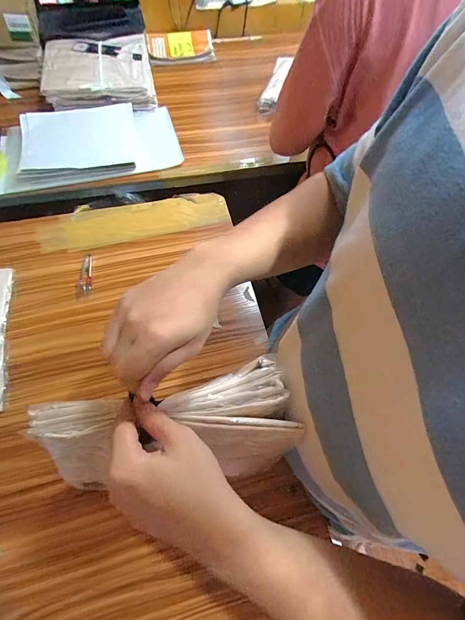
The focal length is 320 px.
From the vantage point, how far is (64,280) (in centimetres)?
61.8

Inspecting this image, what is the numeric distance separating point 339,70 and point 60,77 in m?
0.669

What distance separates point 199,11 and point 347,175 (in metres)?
1.045

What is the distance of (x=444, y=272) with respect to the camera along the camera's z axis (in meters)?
0.179

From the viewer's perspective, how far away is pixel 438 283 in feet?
0.597

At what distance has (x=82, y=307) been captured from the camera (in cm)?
59.1

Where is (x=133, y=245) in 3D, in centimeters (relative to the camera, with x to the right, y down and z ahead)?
(-20.5, -13.4, 66.2)

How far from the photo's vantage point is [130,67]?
794 millimetres

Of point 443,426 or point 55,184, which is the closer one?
point 443,426

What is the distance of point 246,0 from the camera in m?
1.006

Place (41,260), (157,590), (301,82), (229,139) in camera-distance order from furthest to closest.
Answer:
(229,139) → (41,260) → (301,82) → (157,590)

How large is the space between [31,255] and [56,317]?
158 mm

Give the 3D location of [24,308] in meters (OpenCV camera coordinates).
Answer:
(-0.384, -0.002, 0.589)

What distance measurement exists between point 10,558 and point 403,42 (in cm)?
82.9

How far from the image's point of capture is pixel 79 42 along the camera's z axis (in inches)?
31.77

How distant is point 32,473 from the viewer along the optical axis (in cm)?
46.8

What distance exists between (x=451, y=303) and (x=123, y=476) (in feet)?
0.820

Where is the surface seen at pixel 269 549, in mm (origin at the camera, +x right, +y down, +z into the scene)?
(28, 182, 243)

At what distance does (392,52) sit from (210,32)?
2.856 ft

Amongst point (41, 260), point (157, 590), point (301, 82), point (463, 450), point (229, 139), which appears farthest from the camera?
point (229, 139)

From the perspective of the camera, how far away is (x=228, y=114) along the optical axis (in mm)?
880

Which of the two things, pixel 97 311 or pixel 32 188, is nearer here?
pixel 97 311
